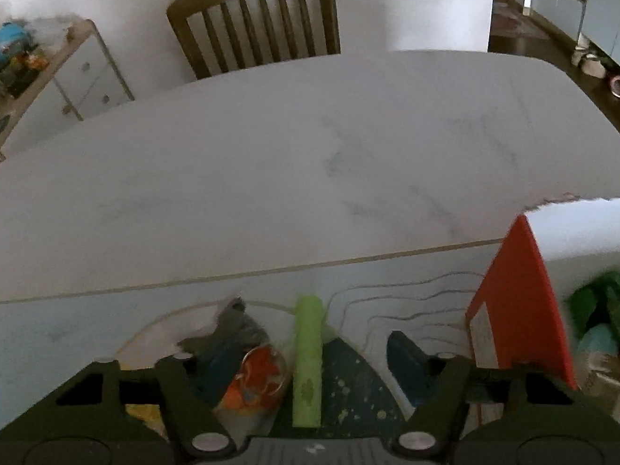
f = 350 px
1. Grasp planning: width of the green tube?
1.7 centimeters
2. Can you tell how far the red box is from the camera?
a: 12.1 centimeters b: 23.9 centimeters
a
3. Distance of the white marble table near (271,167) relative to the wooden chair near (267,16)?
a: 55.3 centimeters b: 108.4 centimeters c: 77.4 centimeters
c
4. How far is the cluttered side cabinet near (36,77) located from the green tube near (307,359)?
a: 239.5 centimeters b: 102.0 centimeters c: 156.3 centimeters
b
